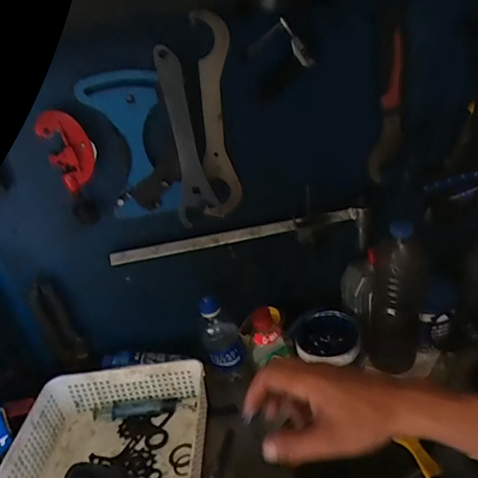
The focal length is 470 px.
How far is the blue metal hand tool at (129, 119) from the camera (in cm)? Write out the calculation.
Edges: (111, 71), (142, 217)
Actual span across the view ≈ 19.6 cm
Span in pixels = √((142 − 111)² + (217 − 71)²) = 149 px
Depth = focal length × actual span ÷ span in pixels = 470 × 19.6 ÷ 149 = 61.8 cm
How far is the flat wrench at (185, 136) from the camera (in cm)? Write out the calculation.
Edges: (160, 44), (191, 227)
Actual span across the view ≈ 24.7 cm
Span in pixels = √((191 − 160)² + (227 − 44)²) = 186 px
Depth = focal length × actual span ÷ span in pixels = 470 × 24.7 ÷ 186 = 62.4 cm
